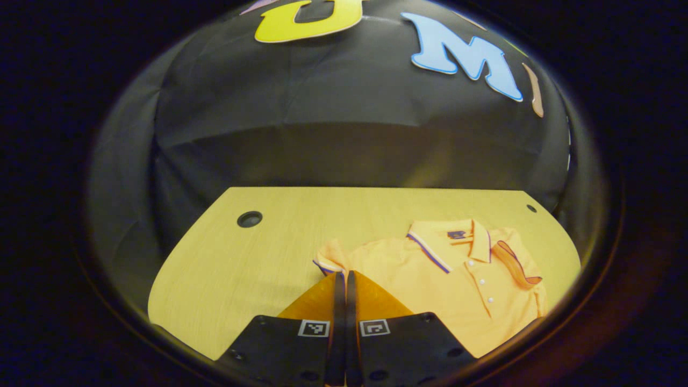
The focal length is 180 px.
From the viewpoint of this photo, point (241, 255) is 21.5 cm away.
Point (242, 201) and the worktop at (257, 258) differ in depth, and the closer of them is the worktop at (257, 258).
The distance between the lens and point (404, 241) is 25.9 cm.
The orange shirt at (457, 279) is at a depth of 18.6 cm.
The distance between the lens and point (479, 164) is 38.6 cm.
